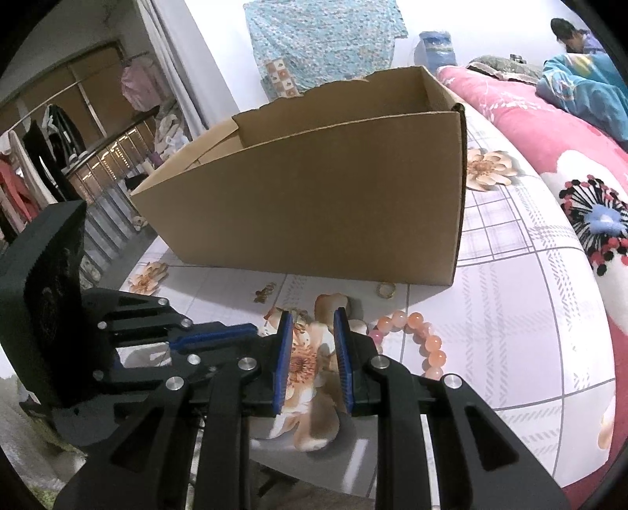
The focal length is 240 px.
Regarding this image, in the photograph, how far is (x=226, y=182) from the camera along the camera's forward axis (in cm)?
13.4

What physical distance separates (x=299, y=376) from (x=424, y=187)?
12.7cm

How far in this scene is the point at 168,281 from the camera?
0.27 m

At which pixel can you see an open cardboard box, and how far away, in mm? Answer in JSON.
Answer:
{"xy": [314, 195], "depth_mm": 122}

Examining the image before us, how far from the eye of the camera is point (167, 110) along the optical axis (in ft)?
5.19

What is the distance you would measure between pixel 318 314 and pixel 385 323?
0.161ft

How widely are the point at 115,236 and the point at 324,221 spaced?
8.851 ft

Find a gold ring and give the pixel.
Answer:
[387,290]

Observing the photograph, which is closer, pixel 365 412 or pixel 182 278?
pixel 365 412

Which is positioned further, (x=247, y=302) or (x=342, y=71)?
(x=342, y=71)

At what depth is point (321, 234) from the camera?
0.14 meters

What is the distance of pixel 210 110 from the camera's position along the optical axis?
151.9 centimetres

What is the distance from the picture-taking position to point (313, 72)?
1.64 metres

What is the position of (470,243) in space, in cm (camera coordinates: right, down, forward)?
(11.8, -1.3, 15.1)

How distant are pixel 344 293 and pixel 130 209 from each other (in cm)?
275.2

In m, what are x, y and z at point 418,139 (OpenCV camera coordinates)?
(0.042, -0.047, 0.079)

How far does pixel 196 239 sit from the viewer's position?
211 millimetres

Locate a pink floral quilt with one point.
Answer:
(550, 133)

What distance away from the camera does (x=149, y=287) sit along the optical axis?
276 mm

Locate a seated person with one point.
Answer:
(573, 37)

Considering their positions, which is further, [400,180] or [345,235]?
[345,235]
